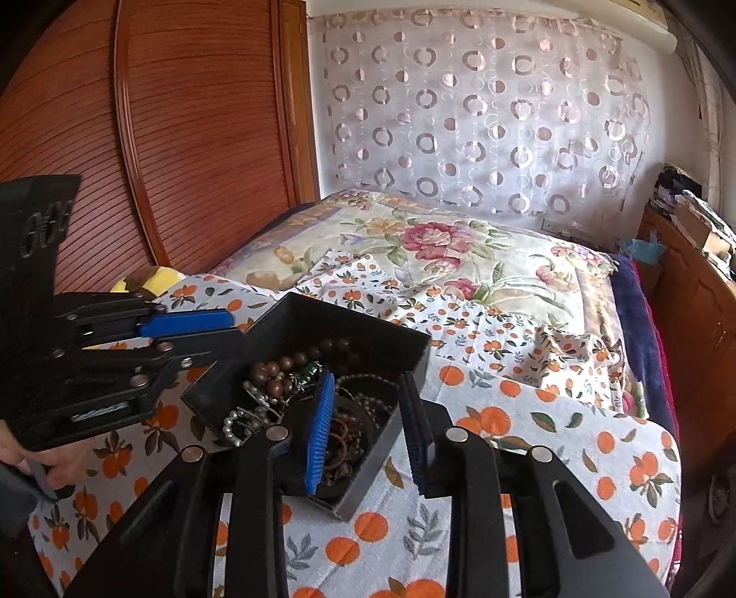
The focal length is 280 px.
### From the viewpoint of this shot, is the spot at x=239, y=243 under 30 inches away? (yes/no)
no

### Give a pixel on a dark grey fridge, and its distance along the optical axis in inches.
I can't see the dark grey fridge here.

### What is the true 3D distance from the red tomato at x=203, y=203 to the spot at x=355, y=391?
I can't spot any red tomato.

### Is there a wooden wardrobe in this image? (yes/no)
yes

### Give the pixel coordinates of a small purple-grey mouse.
I can't answer that: there isn't a small purple-grey mouse in the photo.

